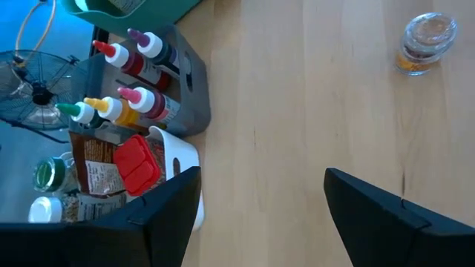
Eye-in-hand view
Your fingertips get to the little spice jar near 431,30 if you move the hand 162 mm right, 72 mm up and 138 mm forward.
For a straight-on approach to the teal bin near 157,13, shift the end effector 140 mm left and 108 mm up.
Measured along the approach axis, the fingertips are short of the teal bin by 319 mm.
